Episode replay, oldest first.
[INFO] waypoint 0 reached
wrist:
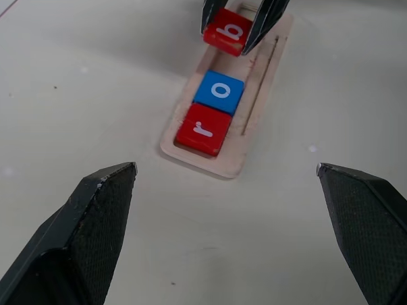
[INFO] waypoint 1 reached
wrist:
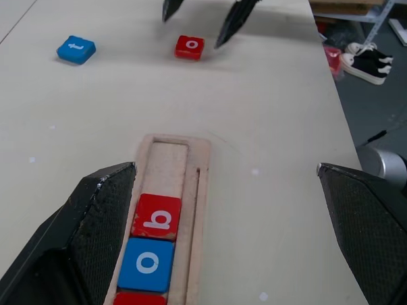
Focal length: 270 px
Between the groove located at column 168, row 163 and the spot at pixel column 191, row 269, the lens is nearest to the spot at pixel column 191, row 269.
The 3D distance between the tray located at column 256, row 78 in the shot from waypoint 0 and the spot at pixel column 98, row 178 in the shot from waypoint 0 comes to 16.9 cm.
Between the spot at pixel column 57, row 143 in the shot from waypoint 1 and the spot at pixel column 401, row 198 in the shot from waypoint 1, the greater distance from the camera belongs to the spot at pixel column 57, row 143 in the shot from waypoint 1.
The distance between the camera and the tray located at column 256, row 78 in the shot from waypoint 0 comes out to 21.3 cm.
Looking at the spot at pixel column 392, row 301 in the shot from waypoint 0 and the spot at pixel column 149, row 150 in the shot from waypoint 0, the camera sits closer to the spot at pixel column 392, row 301 in the shot from waypoint 0.
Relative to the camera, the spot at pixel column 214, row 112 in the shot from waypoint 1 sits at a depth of 26.1 cm.
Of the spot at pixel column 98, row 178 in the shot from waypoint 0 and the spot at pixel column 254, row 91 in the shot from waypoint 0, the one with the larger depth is the spot at pixel column 254, row 91 in the shot from waypoint 0.
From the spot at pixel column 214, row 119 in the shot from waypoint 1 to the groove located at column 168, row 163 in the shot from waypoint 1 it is 6.7 cm.
